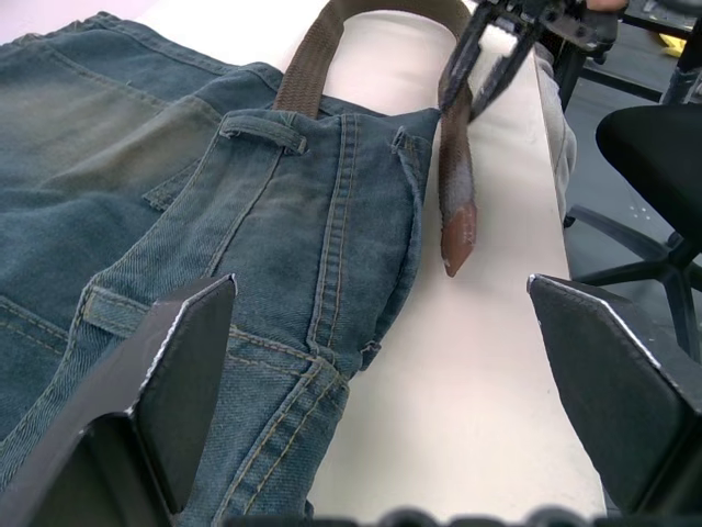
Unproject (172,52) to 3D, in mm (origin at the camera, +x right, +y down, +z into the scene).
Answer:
(-150, -178, 365)

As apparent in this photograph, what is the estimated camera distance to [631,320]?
72 mm

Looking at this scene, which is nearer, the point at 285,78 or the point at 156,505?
the point at 156,505

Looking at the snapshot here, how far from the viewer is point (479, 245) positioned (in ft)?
0.808

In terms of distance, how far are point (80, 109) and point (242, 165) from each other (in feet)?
0.464

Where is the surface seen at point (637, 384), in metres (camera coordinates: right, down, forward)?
(0.044, 0.019, 0.065)

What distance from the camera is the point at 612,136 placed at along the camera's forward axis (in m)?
0.821

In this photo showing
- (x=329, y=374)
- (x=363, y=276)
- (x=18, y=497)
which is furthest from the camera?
(x=363, y=276)

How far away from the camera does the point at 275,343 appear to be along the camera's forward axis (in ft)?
0.544

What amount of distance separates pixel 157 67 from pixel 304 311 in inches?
11.07

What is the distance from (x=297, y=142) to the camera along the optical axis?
10.41 inches

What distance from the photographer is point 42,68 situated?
0.323m

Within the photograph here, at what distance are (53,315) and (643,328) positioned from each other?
0.215 meters

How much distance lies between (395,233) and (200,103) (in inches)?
7.05

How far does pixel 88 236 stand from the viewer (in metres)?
0.218

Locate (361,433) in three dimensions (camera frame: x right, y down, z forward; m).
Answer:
(0.005, 0.069, 0.174)

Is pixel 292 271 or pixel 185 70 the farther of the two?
pixel 185 70

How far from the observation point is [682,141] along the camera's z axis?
0.810 m

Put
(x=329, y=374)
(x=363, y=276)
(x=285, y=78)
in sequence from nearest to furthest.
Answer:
1. (x=329, y=374)
2. (x=363, y=276)
3. (x=285, y=78)

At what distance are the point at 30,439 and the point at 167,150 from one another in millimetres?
178

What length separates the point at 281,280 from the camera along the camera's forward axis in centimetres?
18.8

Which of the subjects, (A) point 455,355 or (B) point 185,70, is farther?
(B) point 185,70
